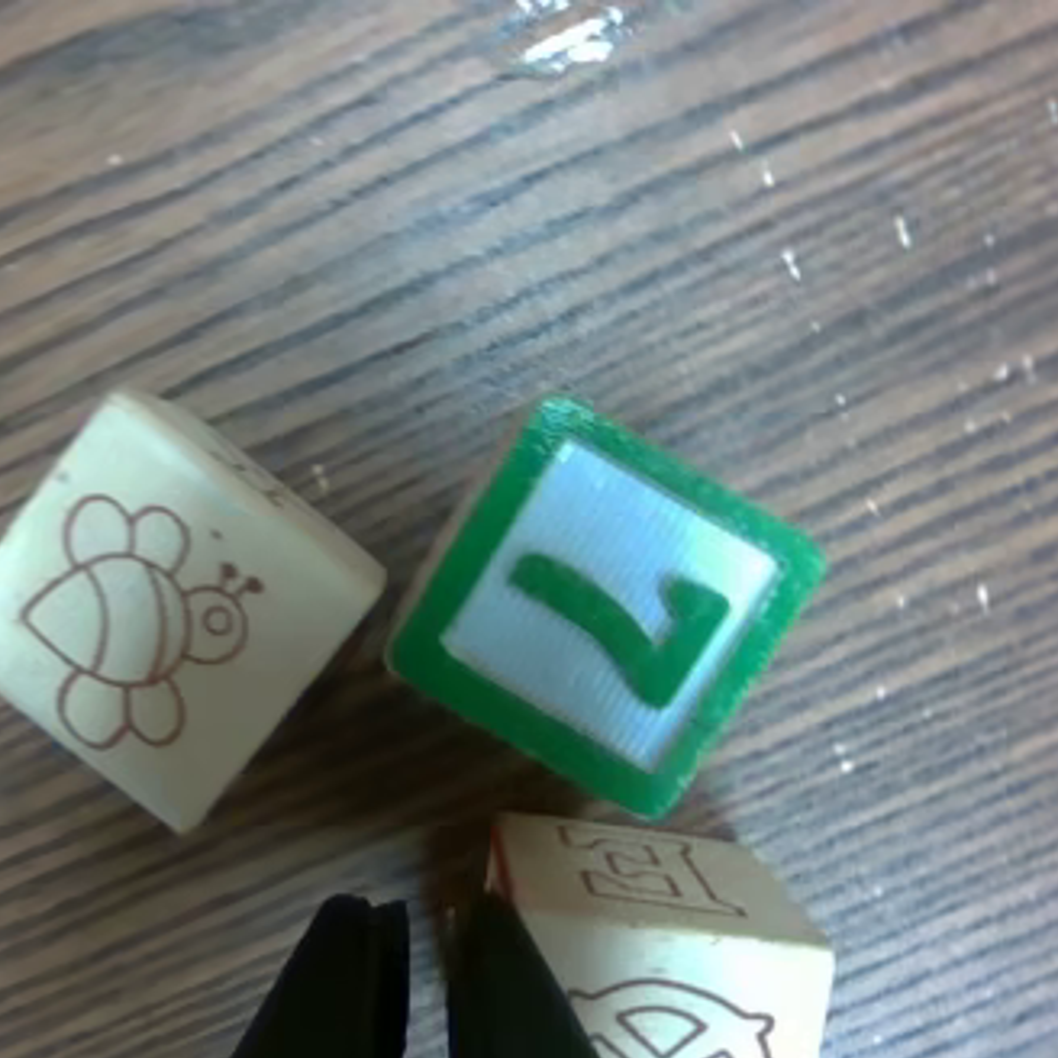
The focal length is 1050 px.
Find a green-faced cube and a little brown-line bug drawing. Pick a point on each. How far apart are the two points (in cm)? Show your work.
Green-faced cube: pixel (614, 591), depth: about 9.4 cm
Little brown-line bug drawing: pixel (117, 617), depth: about 9.5 cm
Difference in the image plane: about 4.5 cm
Depth difference = 9.5 - 9.4 = 0.1 cm
Straight-line distance = sqrt(difference in the image plane^2 + depth difference^2) = sqrt(4.5^2 + 0.1^2) = 4.5 cm
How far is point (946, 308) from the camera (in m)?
0.12
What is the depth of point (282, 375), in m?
0.12
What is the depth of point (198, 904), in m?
0.13
